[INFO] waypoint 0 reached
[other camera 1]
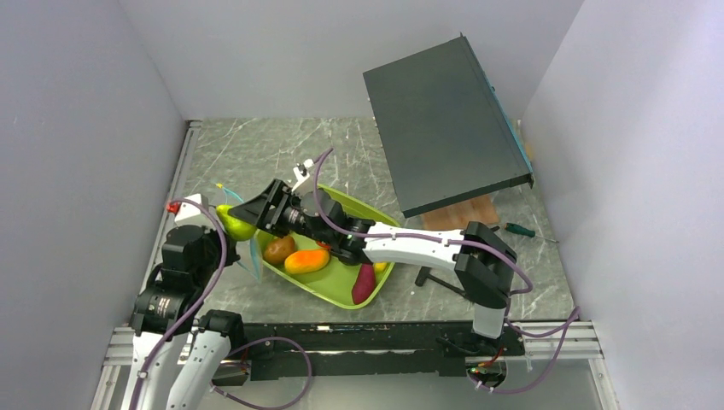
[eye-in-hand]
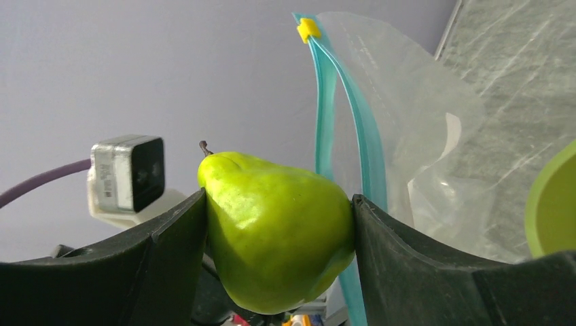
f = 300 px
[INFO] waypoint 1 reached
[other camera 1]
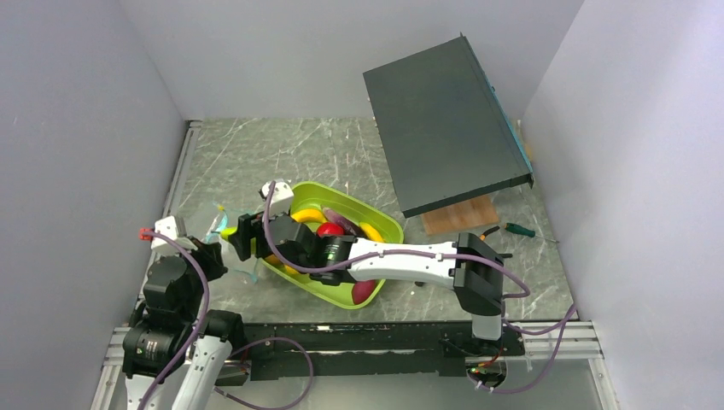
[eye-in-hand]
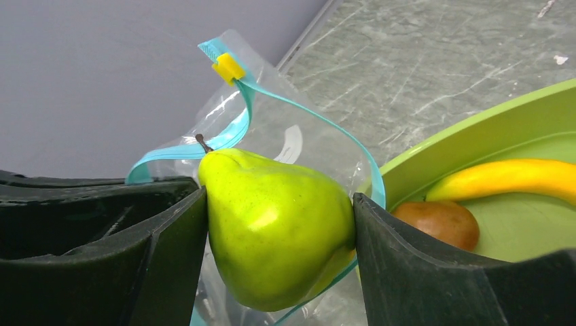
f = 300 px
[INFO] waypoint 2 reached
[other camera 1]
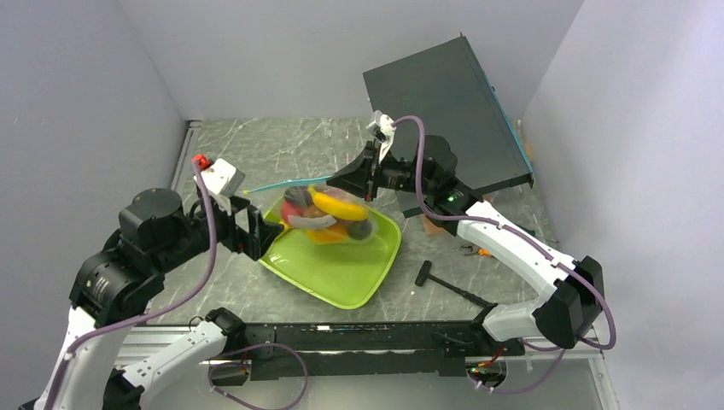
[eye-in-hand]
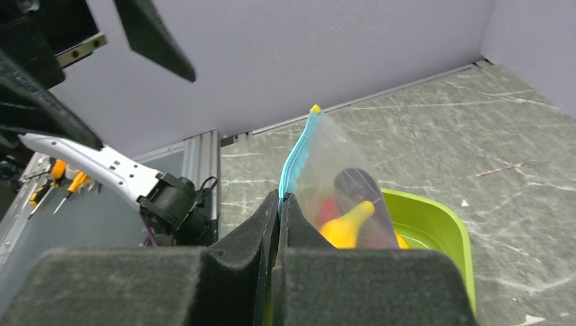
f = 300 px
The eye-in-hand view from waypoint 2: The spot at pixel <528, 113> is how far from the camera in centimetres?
about 58.0 cm
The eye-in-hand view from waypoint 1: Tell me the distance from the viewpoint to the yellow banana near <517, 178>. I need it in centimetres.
about 26.8 cm
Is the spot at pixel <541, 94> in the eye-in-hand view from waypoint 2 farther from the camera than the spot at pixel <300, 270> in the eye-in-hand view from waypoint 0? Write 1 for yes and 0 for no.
1
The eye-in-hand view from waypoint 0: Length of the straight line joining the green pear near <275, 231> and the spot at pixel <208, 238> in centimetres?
about 3.8 cm
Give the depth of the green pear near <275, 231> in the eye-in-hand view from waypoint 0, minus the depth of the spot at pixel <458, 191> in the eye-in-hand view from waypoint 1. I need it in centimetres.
-17.8 cm
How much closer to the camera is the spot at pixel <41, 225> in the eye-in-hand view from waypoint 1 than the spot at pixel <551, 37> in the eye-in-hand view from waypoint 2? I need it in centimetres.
42.4 cm
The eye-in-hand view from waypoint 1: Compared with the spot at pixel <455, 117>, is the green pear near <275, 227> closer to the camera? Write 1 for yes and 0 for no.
1
